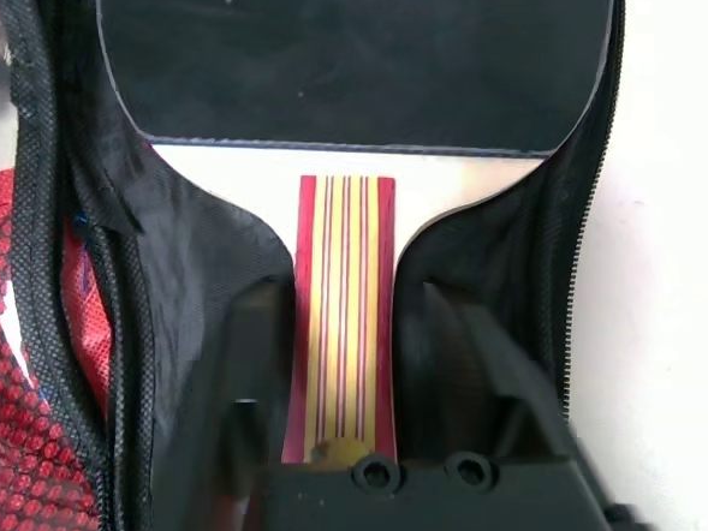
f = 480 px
How much distance lies between the case located at <539, 264> and the striped handle located at <346, 300>, point to point (centimetres)? Roughly is fine. Reply in plain English.
A string stretched from the case located at <539, 264> to the striped handle located at <346, 300> would measure 5 cm.

Say how far the point at <555, 339> is from the point at <105, 179>. I need it in centimetres. Roughly is fine. Reply in plain English.
The point at <555, 339> and the point at <105, 179> sit about 13 cm from each other.

Give me the depth of the striped handle located at <346, 300>. I need it in centimetres. Roughly is fine. Reply in plain English.
In camera coordinates, the striped handle located at <346, 300> has a depth of 12 cm.

Please report the distance between the lens and the point at <279, 183>. I need it in centimetres. Roughly is fine. Reply in plain English.
The depth at the point at <279, 183> is 12 cm.

Camera-to-case located at <539, 264> range (centimetres)? Roughly is fine. Reply in plain English.
From the viewpoint of this photo, the case located at <539, 264> is 13 cm away.

What depth does the camera see the point at <161, 194> at (centimetres)? Roughly is fine. Reply in plain English.
The estimated depth of the point at <161, 194> from the camera is 13 cm.

Has the point at <260, 328> got more than 5.3 cm of space between it and the camera? Reply YES or NO.
YES

How far does the point at <76, 206> lie from the point of view of this shot (centimetres)? Roughly is fine. Reply in plain English.
The estimated depth of the point at <76, 206> from the camera is 13 cm.

